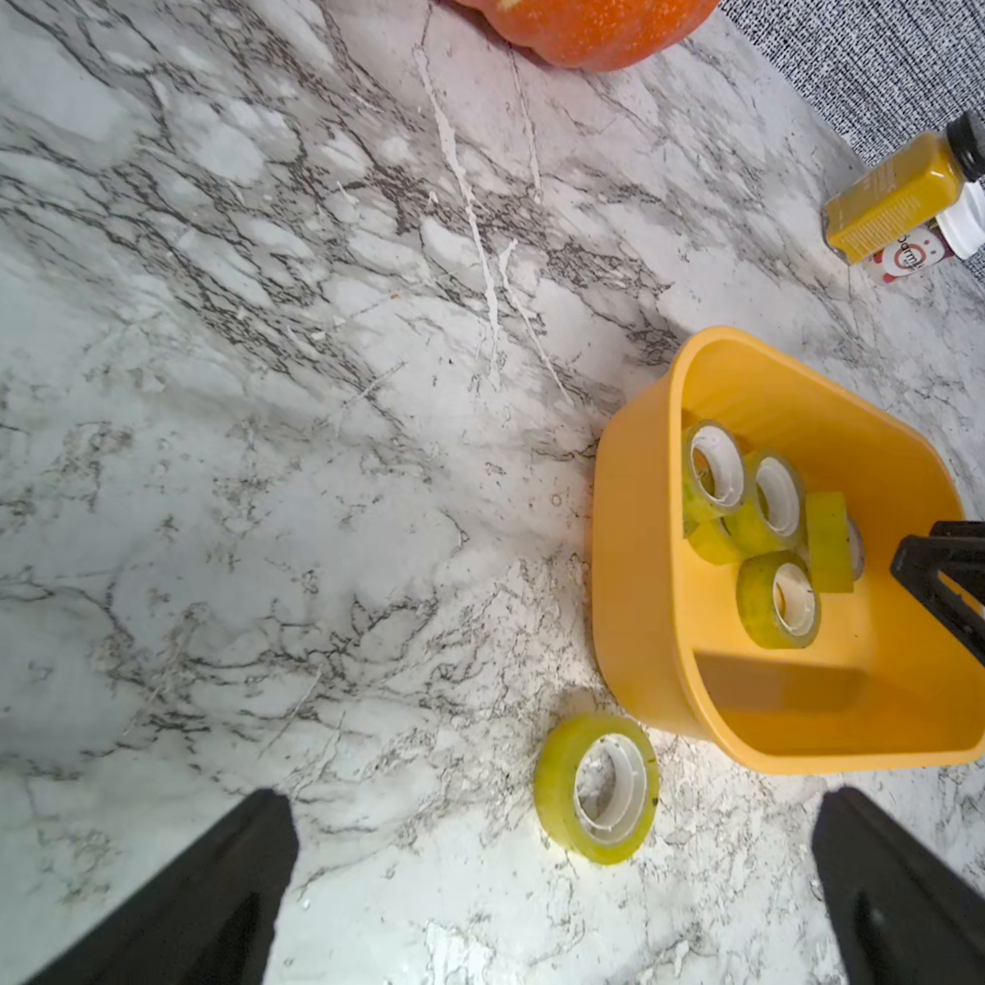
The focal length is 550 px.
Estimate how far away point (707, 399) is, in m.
0.263
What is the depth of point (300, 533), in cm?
17.5
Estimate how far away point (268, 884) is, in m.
0.089
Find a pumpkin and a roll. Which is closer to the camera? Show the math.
Pumpkin: pixel (596, 35), depth ≈ 24.6 cm
Roll: pixel (596, 747), depth ≈ 21.3 cm
Compare the depths: 21.3 < 24.6
Answer: roll
